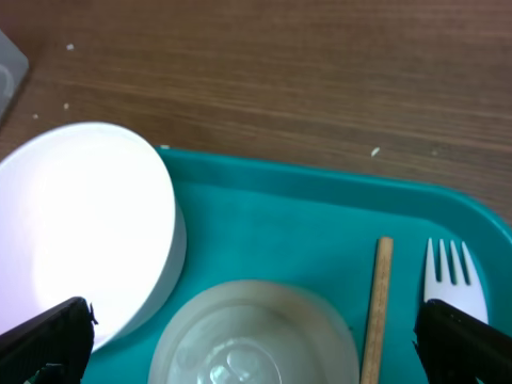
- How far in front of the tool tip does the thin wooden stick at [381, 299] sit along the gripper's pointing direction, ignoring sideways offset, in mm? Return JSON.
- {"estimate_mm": 62}
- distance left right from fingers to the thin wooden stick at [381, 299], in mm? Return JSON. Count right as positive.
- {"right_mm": 63}
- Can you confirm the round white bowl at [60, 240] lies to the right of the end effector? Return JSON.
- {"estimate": false}
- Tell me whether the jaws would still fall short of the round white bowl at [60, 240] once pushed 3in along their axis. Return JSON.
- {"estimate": true}
